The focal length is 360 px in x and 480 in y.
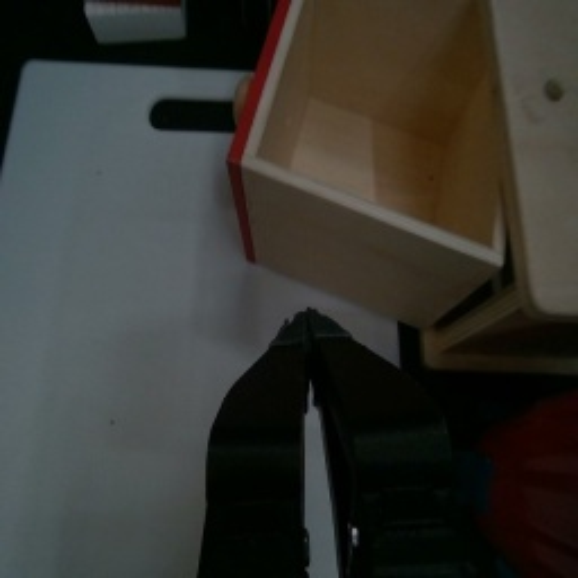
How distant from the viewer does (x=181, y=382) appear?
21.9 centimetres

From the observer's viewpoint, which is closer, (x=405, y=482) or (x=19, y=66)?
(x=405, y=482)

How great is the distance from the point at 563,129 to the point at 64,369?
0.283 metres

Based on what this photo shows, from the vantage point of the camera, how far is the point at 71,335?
22.2 cm

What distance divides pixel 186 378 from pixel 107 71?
0.196 m

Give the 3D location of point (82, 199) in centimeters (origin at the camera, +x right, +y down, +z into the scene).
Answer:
(-14.6, -4.6, 24.7)

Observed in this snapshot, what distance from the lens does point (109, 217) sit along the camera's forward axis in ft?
0.802

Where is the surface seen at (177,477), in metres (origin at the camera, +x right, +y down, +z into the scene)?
(-0.066, 0.083, 0.205)

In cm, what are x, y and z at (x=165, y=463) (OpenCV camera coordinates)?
(-7.3, 7.8, 20.6)

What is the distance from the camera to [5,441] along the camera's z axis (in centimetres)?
20.3

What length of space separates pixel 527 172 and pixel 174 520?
22.1cm

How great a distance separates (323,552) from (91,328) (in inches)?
6.88

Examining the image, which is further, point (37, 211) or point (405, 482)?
point (37, 211)

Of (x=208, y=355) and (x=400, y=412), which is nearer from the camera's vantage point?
(x=400, y=412)

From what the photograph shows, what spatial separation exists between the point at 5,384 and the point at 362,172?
0.831 feet

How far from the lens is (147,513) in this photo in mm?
199

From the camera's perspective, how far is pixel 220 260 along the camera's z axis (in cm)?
24.2

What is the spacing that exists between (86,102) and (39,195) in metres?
0.065

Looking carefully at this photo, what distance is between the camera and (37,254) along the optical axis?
234 mm

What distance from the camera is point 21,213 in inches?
9.49

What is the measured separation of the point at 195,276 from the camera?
0.238m
